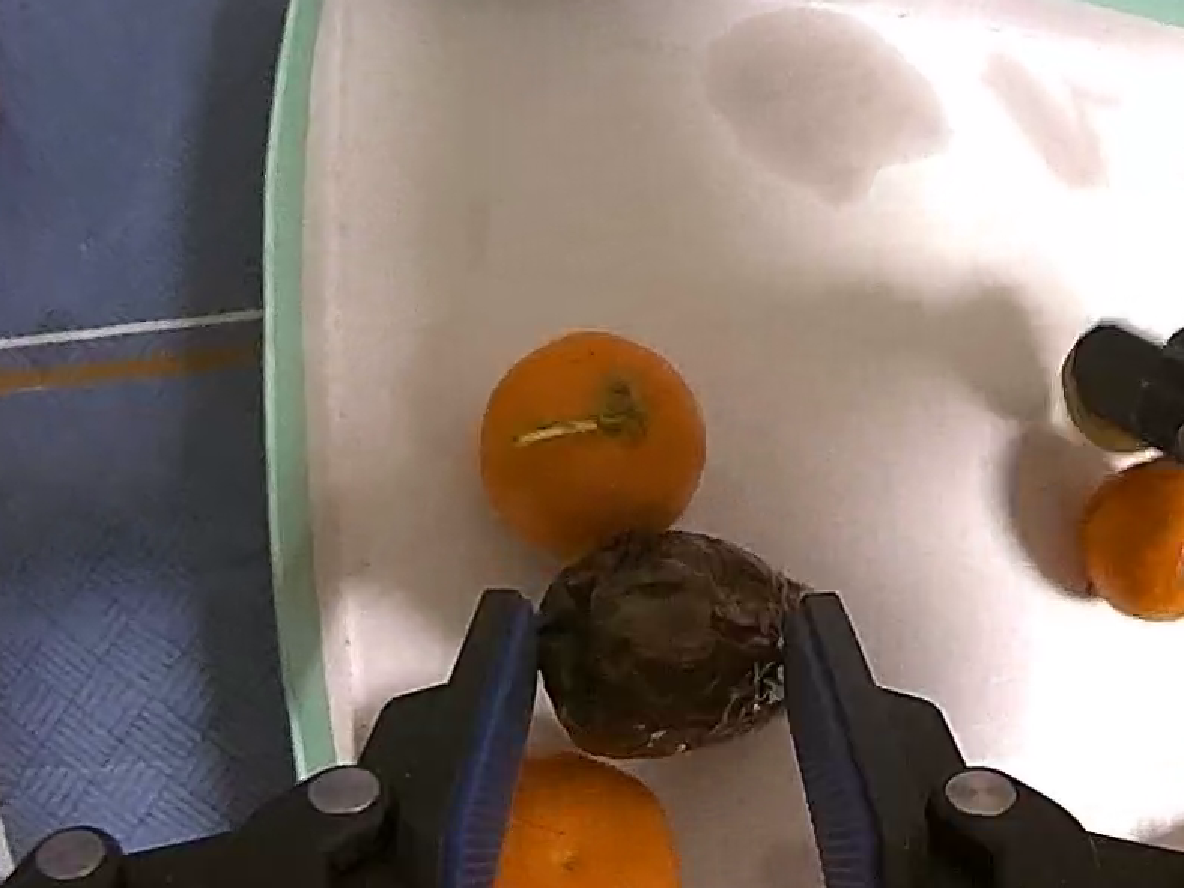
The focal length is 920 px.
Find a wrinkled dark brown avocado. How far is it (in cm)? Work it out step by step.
Location: (662, 634)
Edge pixels: (671, 532), (671, 753)
Apparent size = 753 − 532 = 221 px
Real size ≈ 3.2 cm
Depth = focal length × real size ÷ apparent size = 920 × 3.2 ÷ 221 = 13.3 cm
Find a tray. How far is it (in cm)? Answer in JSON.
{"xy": [846, 158], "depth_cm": 19.6}
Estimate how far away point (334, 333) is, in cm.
15.7
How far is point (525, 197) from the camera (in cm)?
17.3
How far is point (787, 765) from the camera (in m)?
0.158
